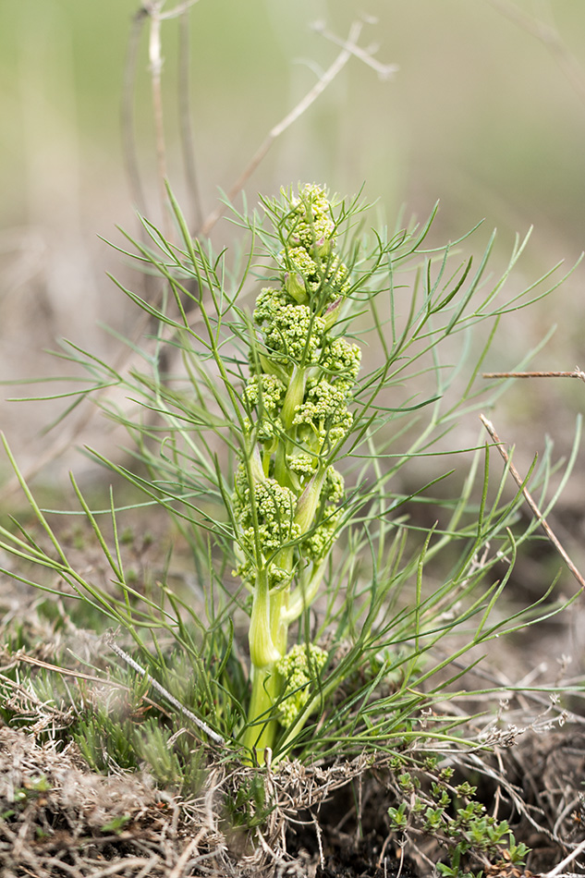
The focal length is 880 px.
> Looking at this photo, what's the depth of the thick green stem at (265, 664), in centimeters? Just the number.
27.2
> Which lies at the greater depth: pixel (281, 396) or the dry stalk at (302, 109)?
dry stalk at (302, 109)
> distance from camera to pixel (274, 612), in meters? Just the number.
0.273
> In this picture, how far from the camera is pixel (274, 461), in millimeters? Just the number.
272
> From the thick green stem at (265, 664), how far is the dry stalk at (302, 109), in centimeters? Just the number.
21.9
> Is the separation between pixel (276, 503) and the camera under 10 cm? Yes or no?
No
